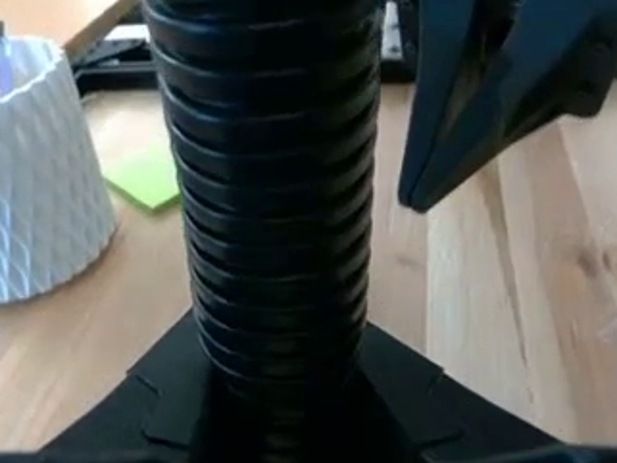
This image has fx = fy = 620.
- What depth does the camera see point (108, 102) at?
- Around 552mm.
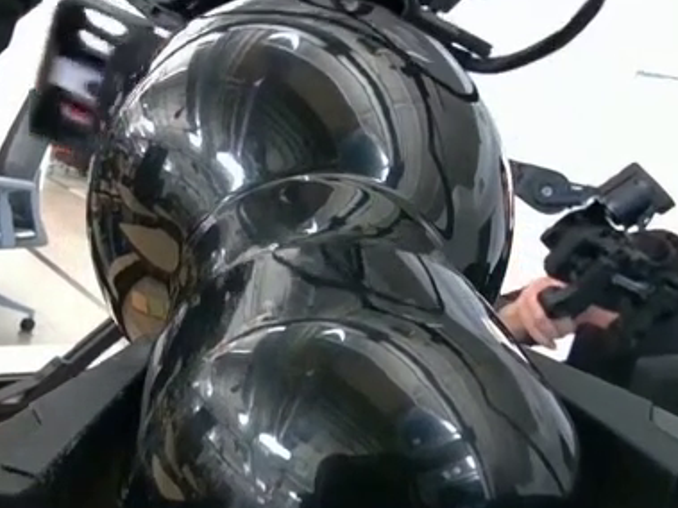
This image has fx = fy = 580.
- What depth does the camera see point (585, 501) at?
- Around 71mm.
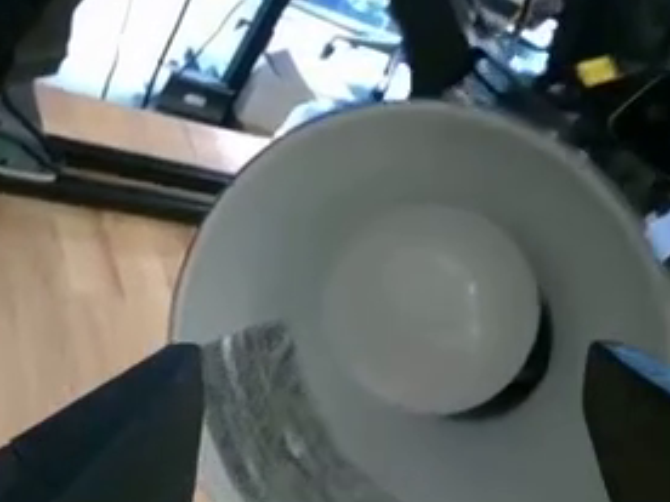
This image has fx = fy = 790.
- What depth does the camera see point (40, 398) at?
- Around 523mm.
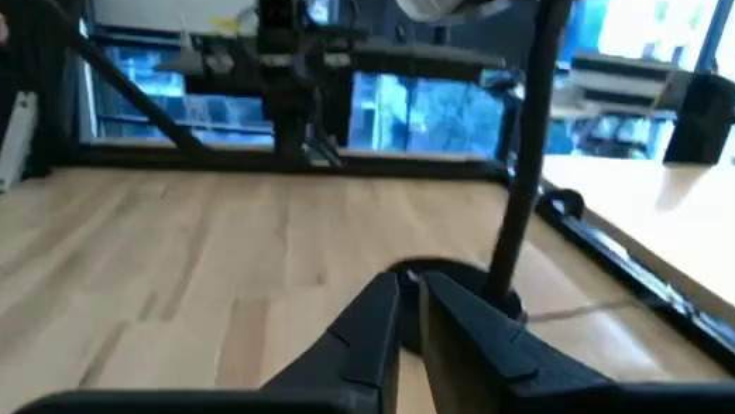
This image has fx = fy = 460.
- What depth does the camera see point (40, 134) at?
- Around 666mm.
